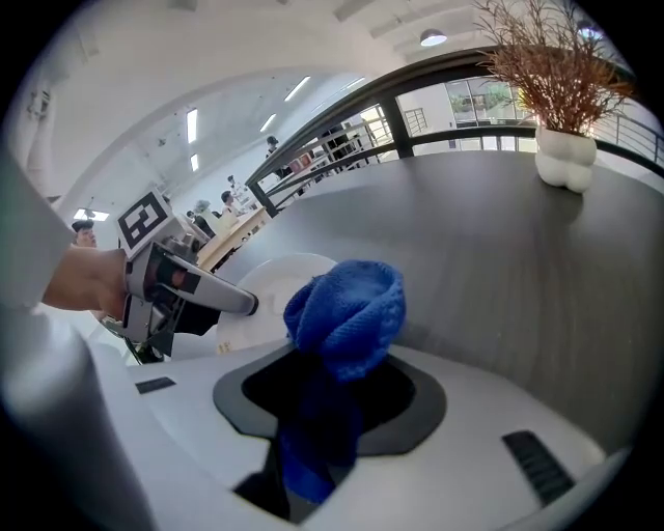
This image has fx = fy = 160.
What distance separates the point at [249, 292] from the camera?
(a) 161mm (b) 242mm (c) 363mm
a
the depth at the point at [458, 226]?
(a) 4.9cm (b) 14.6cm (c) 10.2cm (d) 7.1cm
b
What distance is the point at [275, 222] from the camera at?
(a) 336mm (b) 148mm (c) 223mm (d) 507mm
d
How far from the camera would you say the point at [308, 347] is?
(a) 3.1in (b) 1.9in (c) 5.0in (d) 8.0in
a
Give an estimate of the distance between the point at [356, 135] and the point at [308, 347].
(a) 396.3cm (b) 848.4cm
a
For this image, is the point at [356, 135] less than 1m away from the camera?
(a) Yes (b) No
b
